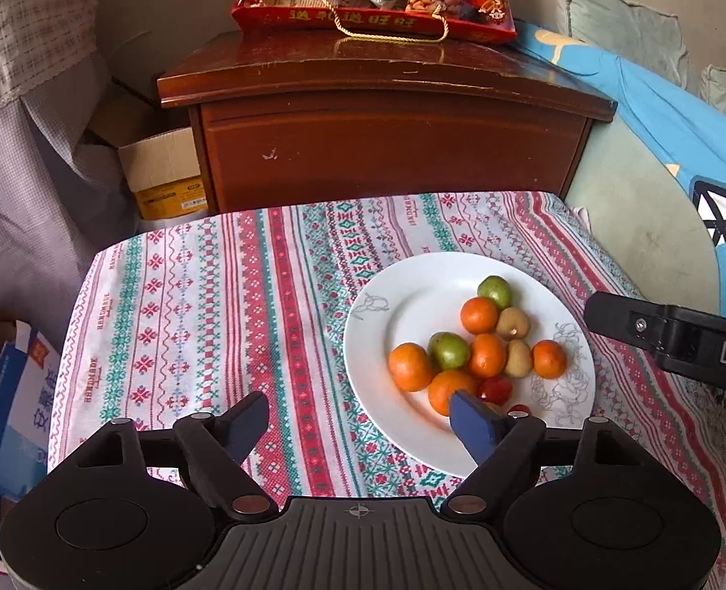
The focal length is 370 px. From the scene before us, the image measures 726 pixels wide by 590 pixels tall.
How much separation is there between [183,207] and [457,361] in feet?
1.477

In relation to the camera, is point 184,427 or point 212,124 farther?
point 212,124

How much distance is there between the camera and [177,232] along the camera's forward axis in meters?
0.329

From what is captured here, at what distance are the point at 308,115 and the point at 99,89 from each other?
36.0cm

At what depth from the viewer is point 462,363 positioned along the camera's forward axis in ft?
0.792

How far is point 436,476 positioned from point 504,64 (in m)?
0.410

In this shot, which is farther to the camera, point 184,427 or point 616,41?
point 616,41

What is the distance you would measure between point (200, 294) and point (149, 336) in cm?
5.9

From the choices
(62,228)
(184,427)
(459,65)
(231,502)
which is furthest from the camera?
(62,228)

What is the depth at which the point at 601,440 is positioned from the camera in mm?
79

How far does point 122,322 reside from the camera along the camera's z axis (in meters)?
0.275

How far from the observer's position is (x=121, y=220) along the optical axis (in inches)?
18.13

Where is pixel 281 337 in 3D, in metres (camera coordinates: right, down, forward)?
(-0.062, 0.032, 0.274)

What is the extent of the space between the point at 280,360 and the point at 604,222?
0.414m

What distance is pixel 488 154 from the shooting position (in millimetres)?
378

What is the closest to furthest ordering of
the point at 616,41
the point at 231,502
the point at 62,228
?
1. the point at 231,502
2. the point at 62,228
3. the point at 616,41

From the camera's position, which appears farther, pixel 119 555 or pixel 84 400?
pixel 84 400

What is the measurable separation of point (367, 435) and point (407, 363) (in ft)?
0.180

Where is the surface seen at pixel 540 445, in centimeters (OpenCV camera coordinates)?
(4.7, 3.9, 8.4)

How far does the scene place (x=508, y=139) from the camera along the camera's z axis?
0.367 metres

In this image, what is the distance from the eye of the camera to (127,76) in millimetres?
524

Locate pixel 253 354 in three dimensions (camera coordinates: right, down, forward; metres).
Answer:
(-0.081, 0.044, 0.260)

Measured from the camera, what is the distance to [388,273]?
0.310 metres
